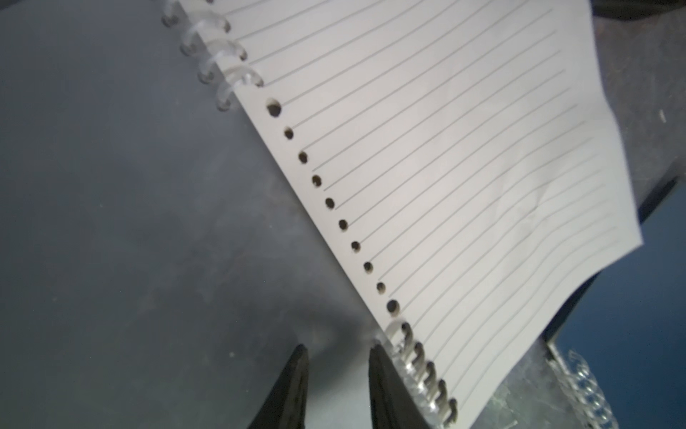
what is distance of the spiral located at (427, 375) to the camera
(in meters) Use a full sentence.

The distance between the lens and the spiral located at (427, 375) is 0.109 m.

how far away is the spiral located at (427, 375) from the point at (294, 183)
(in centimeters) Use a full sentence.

Taking depth into account, the point at (294, 183) and the spiral located at (427, 375) are 10.0 cm apart.

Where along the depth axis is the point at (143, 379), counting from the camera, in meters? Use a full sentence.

The camera sees the point at (143, 379) at a depth of 0.084 m.

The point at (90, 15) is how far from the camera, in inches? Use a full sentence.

The point at (90, 15) lies at roughly 3.1 in from the camera.

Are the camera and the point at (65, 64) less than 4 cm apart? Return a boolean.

False

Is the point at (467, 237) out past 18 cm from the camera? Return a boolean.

False

